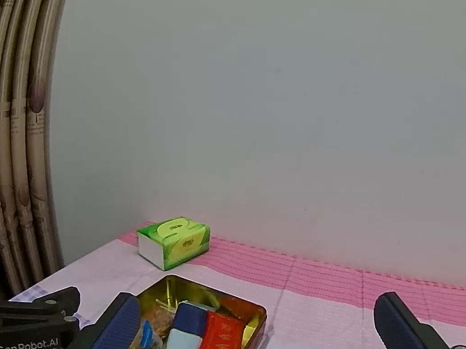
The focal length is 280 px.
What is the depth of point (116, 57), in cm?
63.5
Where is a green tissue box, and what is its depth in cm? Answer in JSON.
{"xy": [174, 242], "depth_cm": 52.7}
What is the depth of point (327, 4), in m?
0.459
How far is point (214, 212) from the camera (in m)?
0.680
